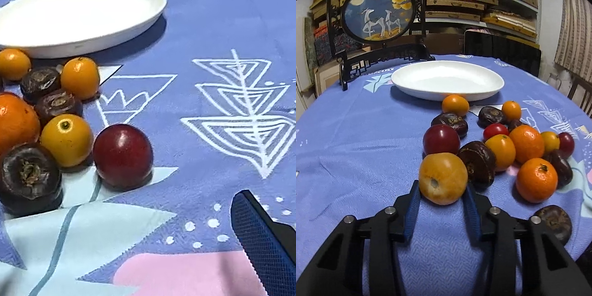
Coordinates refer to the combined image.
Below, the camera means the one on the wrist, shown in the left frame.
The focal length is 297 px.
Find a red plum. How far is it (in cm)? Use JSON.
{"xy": [123, 156], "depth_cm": 17.3}
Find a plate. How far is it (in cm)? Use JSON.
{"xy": [64, 46], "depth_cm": 29.9}
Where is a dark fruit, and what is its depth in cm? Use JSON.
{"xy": [28, 178], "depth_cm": 16.8}
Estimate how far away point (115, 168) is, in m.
0.17
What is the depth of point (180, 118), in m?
0.23
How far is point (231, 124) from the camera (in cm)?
21.9
